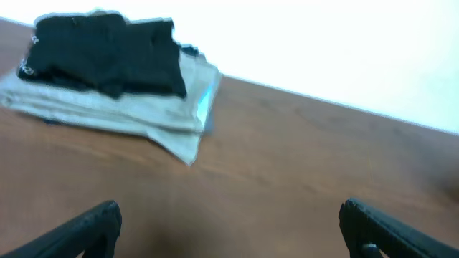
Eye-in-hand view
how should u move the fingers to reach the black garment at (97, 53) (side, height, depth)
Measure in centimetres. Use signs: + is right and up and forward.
(-18.6, +2.6, +26.5)
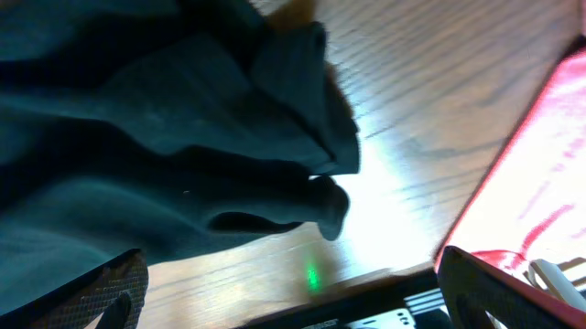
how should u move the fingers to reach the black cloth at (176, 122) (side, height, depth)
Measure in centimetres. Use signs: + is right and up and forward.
(-5.1, +3.3, +5.5)
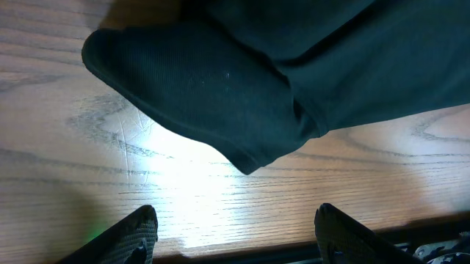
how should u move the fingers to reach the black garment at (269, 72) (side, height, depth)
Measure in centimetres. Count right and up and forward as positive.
(+2.3, +3.8, +8.9)
